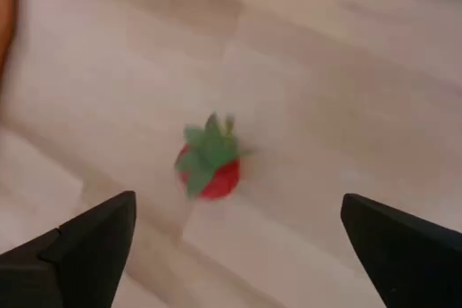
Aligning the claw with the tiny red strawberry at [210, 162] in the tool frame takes 1 centimetre left and 0 centimetres up.
